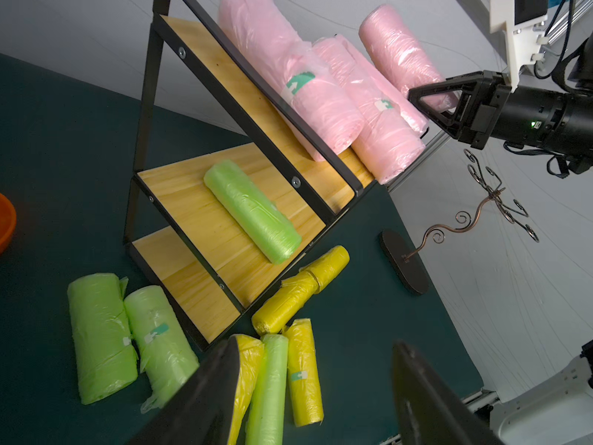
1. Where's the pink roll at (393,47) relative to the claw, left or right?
right
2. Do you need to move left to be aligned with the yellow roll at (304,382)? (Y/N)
Y.
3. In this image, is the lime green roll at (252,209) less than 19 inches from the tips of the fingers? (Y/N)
Y.
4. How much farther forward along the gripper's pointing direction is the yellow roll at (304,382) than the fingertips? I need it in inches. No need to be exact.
7
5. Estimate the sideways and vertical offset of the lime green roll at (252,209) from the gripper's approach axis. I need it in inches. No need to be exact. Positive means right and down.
(-3, 2)
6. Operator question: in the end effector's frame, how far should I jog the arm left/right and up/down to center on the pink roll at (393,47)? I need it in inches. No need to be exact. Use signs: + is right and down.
(4, -5)
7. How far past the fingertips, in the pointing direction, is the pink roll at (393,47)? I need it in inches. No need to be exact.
11
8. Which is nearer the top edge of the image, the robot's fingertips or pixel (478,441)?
The robot's fingertips.
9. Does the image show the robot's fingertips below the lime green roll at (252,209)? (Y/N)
Y.
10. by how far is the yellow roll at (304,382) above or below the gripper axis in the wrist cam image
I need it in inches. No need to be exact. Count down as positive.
12
